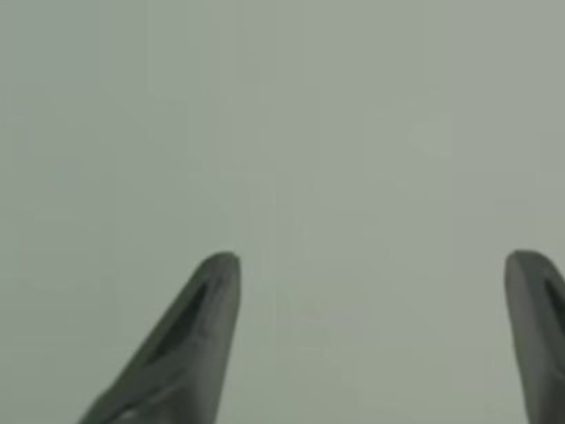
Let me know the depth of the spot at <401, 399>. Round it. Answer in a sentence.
Judging by eye, the spot at <401, 399> is 0.58m from the camera.

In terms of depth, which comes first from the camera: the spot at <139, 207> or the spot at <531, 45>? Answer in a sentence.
Comparing the spot at <139, 207> with the spot at <531, 45>, the nearer to the camera is the spot at <531, 45>.

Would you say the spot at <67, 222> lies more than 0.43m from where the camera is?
Yes

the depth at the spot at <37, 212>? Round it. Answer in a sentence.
The photo places the spot at <37, 212> at a depth of 0.71m.

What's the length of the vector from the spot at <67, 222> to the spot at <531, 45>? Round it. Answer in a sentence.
The straight-line distance between the spot at <67, 222> and the spot at <531, 45> is 0.48m.

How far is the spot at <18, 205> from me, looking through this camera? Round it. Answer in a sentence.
From the lens, the spot at <18, 205> is about 0.71m away.

